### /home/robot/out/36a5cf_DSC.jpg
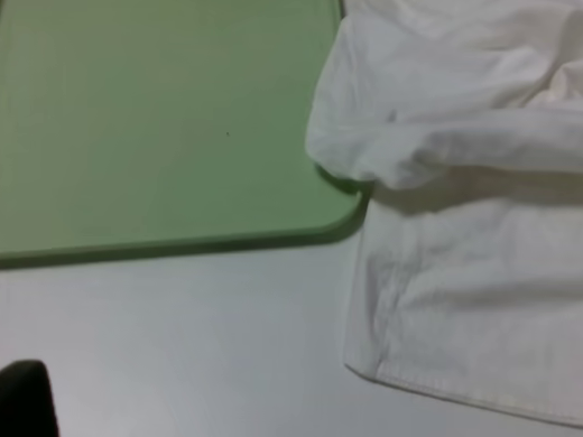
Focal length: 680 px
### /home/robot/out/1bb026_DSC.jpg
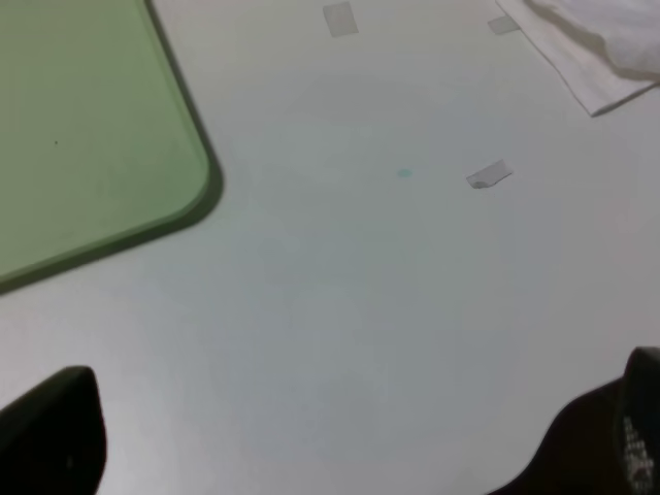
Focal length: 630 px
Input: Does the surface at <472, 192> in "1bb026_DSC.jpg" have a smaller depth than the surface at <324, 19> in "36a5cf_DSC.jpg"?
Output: yep
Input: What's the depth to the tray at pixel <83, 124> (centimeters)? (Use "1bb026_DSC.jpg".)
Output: approx. 41.4 cm
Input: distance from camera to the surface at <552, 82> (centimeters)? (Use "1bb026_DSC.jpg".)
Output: approx. 43.1 cm
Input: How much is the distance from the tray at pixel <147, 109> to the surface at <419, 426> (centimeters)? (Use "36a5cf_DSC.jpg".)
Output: approx. 27.5 cm
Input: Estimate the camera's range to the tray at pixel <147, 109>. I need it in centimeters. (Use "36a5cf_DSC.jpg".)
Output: approx. 47.5 cm
